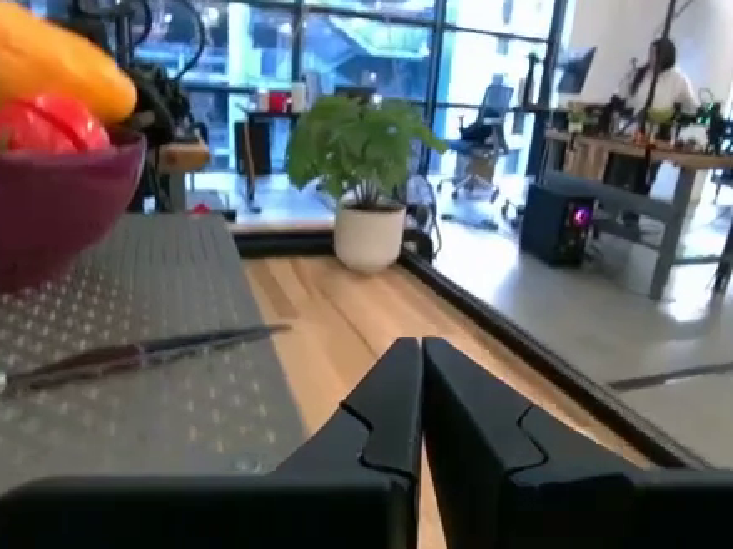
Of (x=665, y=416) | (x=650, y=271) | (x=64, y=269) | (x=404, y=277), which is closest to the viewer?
(x=64, y=269)

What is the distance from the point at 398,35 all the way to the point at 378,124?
389.1 centimetres

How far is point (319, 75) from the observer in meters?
4.137

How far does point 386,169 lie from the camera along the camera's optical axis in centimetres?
63.1

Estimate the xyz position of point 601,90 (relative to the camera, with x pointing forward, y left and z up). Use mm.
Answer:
(4010, -1760, 1373)

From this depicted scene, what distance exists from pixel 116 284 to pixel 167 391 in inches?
4.50

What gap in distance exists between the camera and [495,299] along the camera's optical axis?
2976 millimetres

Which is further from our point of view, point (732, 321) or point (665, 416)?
point (732, 321)

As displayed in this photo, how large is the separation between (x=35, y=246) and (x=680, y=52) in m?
4.428

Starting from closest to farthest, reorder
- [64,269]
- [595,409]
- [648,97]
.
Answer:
[64,269] < [595,409] < [648,97]

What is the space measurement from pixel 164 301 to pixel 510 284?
309.7 cm

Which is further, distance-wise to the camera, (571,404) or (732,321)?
(732,321)

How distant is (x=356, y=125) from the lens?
2.100 feet

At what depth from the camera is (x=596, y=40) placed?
13.111ft

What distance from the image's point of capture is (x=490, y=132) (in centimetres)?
481.0

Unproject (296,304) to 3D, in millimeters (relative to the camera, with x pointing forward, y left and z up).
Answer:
(626, 80, -34)

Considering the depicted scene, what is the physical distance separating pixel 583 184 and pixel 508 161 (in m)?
1.360

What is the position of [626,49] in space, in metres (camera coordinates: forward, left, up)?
(3.861, -1.882, 1.628)

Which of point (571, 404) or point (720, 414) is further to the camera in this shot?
point (720, 414)

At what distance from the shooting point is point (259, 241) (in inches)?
30.90

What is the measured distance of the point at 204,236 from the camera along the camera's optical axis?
1.254 feet

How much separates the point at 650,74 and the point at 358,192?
3663mm

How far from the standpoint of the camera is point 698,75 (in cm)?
368.8
